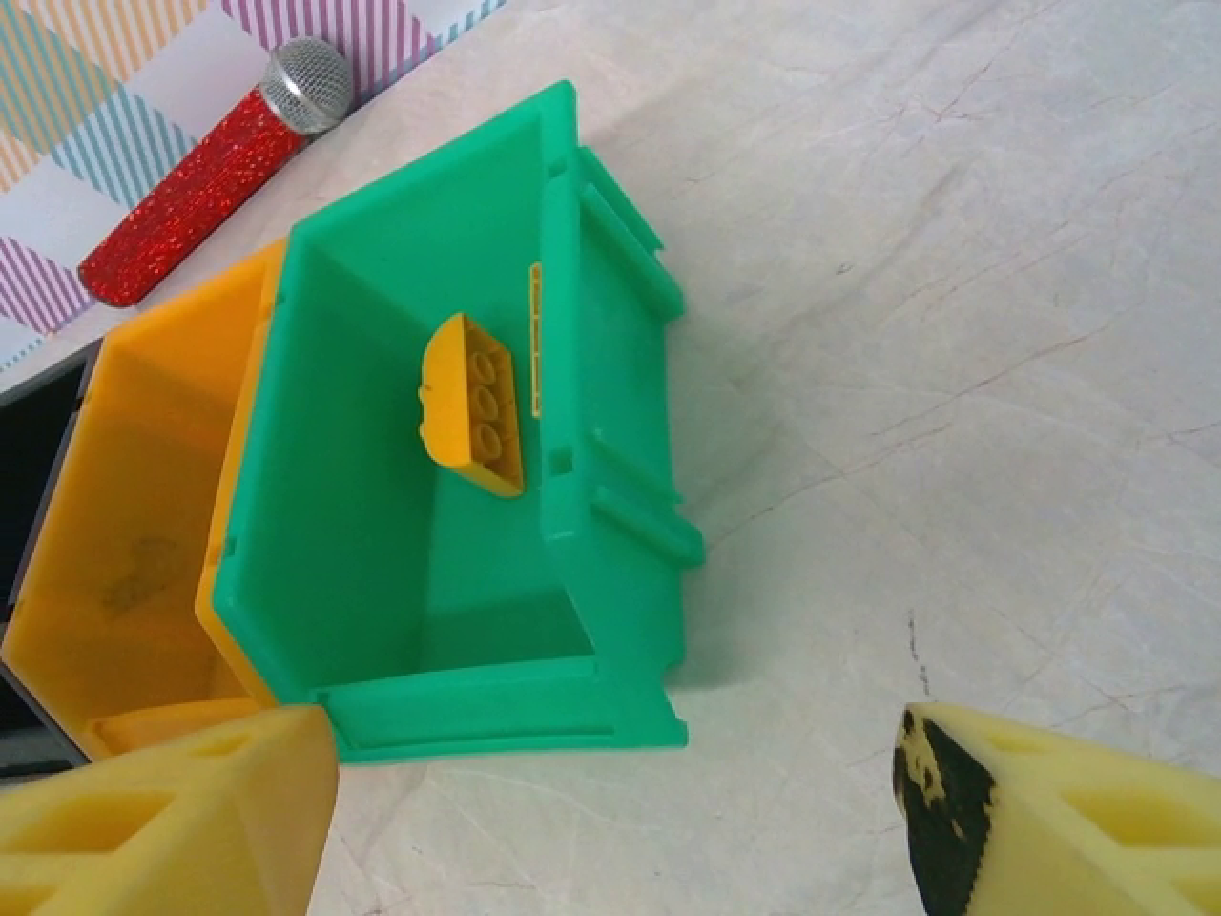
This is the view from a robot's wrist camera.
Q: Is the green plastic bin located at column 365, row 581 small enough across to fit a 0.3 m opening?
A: Yes
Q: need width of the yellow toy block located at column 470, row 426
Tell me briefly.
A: Approximately 0.034 m.
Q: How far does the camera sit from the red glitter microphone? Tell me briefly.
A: About 0.432 m from the camera.
